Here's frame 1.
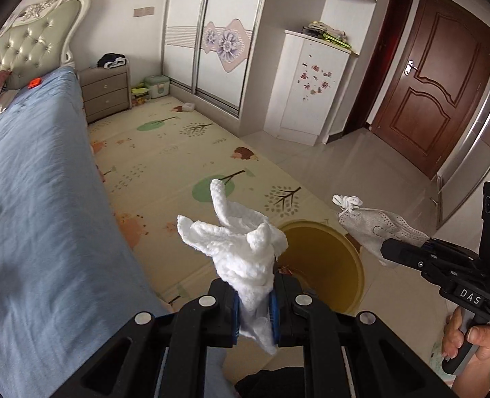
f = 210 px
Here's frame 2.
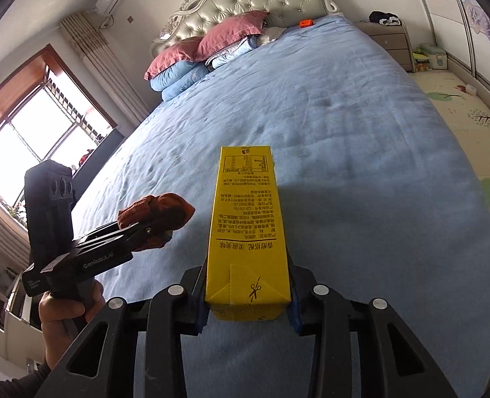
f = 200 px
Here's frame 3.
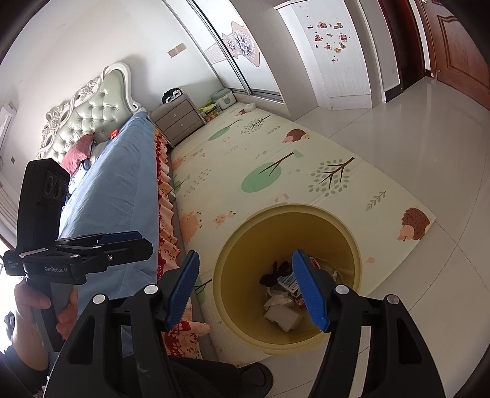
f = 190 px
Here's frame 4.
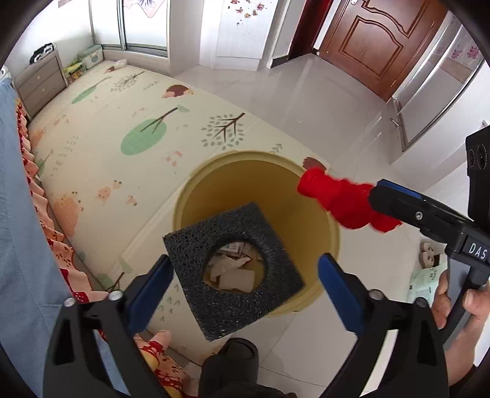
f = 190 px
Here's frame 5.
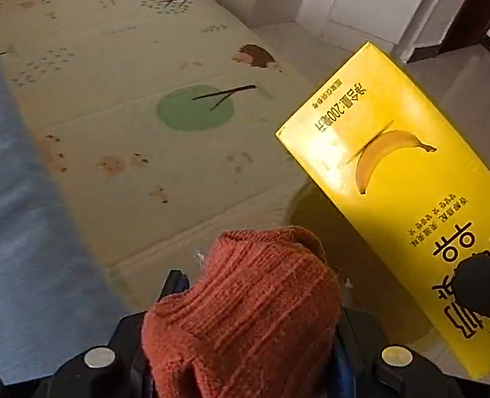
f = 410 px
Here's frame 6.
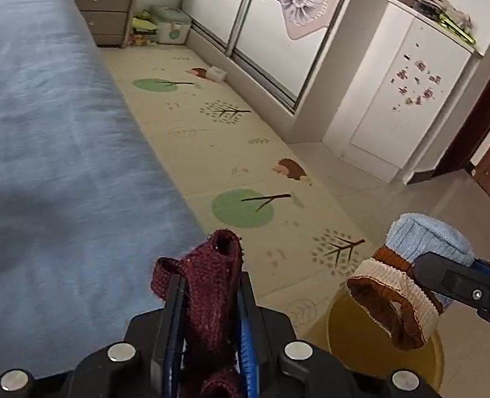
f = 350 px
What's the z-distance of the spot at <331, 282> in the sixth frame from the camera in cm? Around 99 cm
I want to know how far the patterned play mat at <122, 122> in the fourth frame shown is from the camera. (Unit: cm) Around 65 cm
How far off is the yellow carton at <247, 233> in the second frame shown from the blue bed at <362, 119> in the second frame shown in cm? Around 19 cm
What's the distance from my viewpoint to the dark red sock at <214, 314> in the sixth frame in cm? Around 10 cm
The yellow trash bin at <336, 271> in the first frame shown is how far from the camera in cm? Around 57 cm
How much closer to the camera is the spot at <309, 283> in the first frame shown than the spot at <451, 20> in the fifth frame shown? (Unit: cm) 78 cm
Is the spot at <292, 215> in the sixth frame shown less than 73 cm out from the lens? Nope
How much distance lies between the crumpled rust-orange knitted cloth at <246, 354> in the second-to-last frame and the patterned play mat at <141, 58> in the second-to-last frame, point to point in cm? Around 111 cm
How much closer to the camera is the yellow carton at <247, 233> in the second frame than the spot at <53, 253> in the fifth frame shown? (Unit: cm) 6 cm
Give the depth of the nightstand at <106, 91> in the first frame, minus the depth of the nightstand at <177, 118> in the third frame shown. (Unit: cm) -41 cm
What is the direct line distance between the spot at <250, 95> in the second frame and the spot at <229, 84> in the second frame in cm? Around 25 cm
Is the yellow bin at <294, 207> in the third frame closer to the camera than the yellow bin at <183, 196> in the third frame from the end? Nope
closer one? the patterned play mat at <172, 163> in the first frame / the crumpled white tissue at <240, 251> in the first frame The crumpled white tissue
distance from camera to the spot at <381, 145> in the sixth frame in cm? Around 145 cm
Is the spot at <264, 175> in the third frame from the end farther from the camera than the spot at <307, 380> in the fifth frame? Yep
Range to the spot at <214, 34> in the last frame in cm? Around 178 cm
